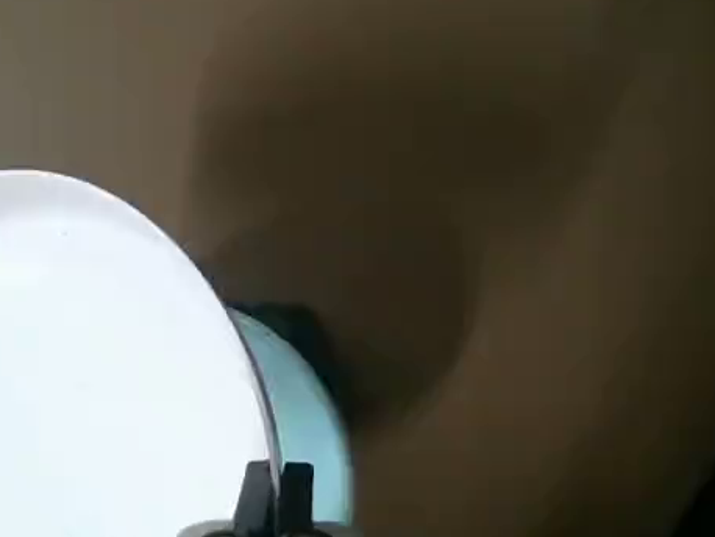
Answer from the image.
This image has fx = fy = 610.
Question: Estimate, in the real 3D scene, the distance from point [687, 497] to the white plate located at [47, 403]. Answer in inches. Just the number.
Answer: 25.2

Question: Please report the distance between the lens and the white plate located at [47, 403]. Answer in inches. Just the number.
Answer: 6.7

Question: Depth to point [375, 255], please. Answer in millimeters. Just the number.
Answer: 408

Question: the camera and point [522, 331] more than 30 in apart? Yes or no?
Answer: No.

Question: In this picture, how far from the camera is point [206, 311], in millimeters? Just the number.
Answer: 157

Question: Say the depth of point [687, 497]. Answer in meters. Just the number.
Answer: 0.617

